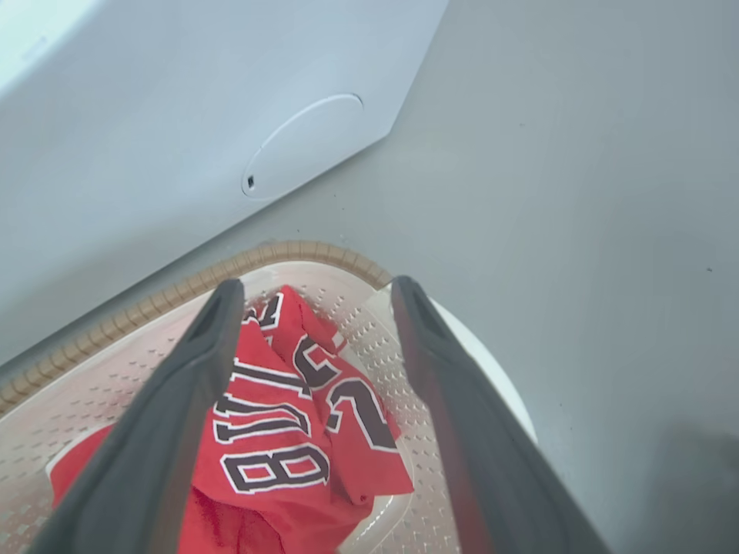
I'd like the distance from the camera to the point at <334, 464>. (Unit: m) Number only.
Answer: 0.237
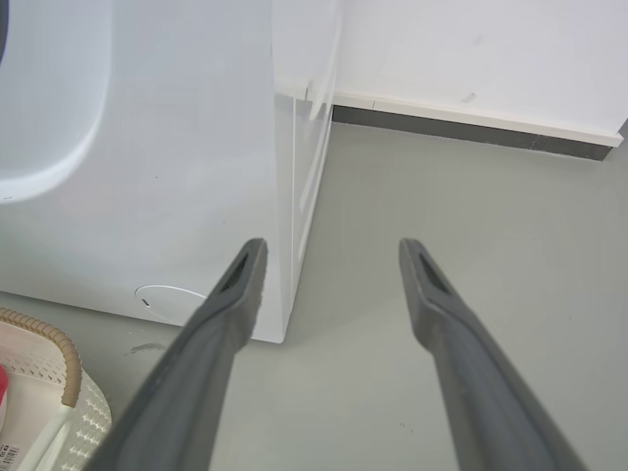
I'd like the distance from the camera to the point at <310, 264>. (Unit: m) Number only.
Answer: 0.564
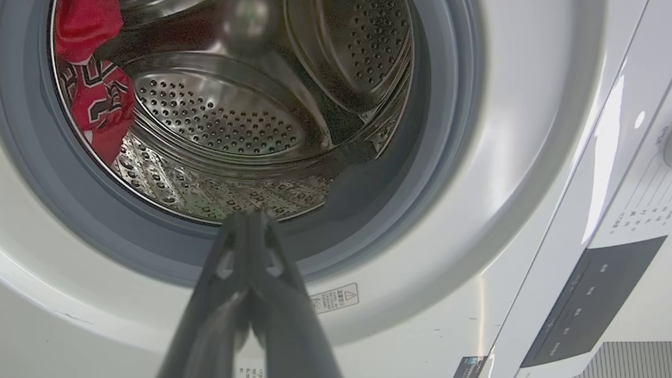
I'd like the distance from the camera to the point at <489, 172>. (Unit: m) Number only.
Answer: 0.347
